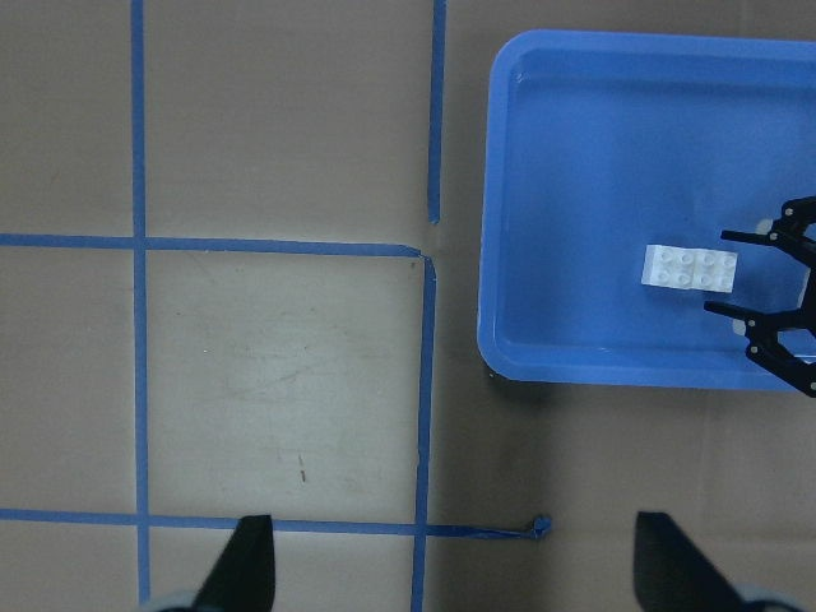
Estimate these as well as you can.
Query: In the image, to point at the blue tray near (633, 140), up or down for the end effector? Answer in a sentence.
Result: To line up on the blue tray near (633, 140), the camera view shows the gripper should go up.
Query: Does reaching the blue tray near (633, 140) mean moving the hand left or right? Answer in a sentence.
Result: Relative to the end effector, the blue tray near (633, 140) falls on the right.
